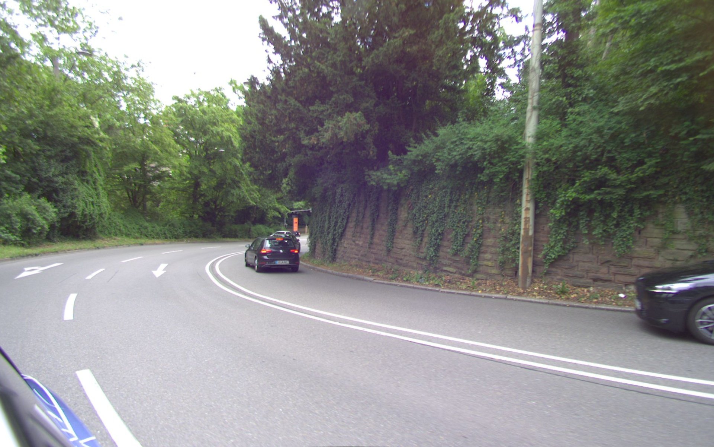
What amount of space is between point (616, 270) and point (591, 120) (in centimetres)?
320

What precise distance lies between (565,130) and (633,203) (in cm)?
246

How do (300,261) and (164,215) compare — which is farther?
(164,215)

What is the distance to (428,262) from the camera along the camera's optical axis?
37.8 feet

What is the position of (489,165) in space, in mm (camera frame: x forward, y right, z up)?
(10185, 3793, 1521)

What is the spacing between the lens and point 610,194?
24.9ft

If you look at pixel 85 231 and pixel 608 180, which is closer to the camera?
pixel 608 180

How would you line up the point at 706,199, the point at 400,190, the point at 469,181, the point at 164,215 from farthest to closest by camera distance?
the point at 164,215 > the point at 400,190 > the point at 469,181 > the point at 706,199

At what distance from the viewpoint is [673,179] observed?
7.46 m

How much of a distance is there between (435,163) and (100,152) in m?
22.3

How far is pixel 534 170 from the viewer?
878 centimetres

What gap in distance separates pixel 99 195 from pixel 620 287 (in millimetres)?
27627

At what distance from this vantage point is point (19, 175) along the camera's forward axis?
19.3m

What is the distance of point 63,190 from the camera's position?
21283mm

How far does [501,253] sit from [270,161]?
14344 mm

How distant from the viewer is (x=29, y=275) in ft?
38.8

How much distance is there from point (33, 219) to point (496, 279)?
21.5 meters

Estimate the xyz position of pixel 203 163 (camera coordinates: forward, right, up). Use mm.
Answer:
(36188, -14411, 5566)

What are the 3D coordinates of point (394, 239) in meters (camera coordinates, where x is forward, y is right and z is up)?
(12.84, 1.48, -0.57)

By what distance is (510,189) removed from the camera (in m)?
9.52

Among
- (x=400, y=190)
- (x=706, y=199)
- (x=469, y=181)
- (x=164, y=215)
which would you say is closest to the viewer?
(x=706, y=199)

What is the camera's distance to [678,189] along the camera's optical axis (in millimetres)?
7450

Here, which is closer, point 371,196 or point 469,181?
point 469,181
